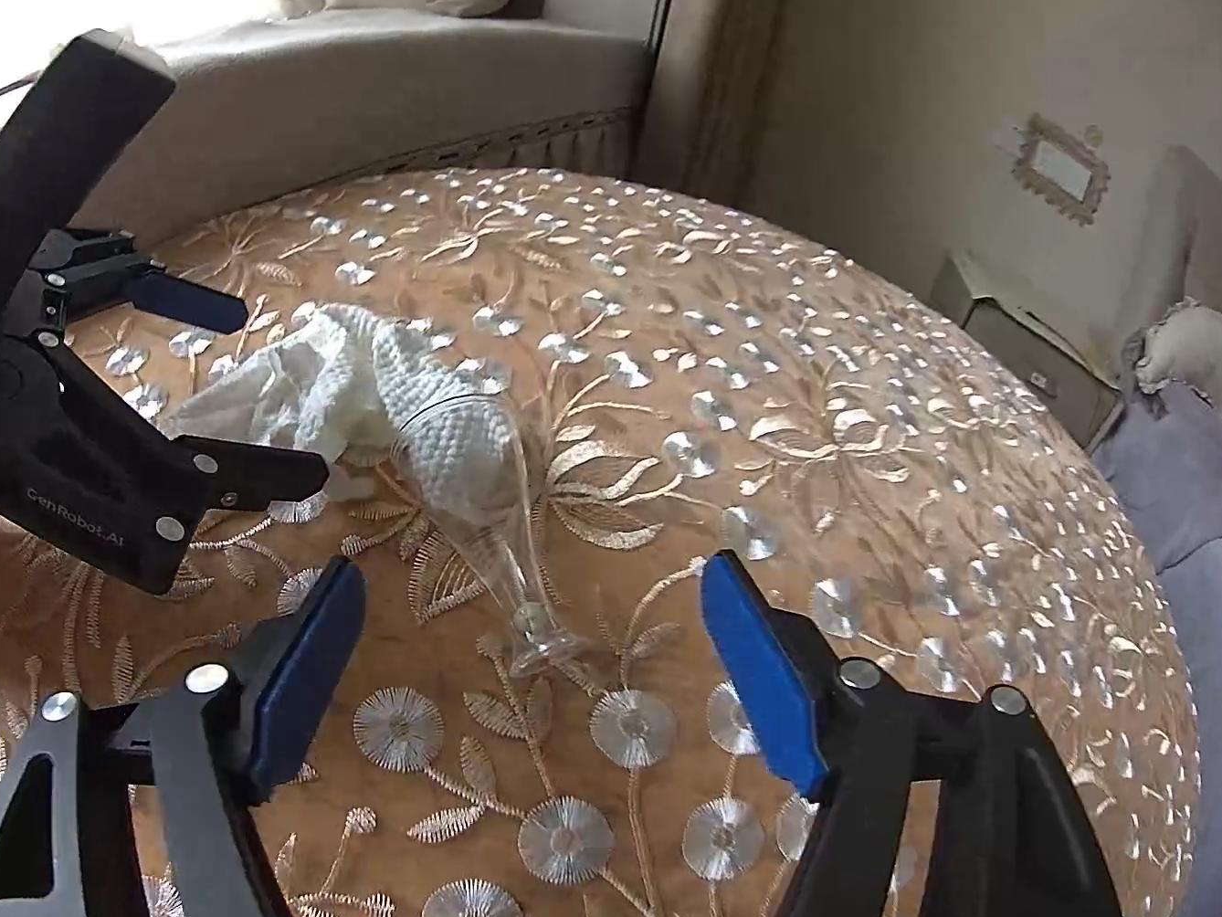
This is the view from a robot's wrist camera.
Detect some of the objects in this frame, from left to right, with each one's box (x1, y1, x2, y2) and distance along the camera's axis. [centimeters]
- white cloth: [160, 304, 519, 522], 19.0 cm
- clear glass: [391, 394, 585, 677], 17.9 cm

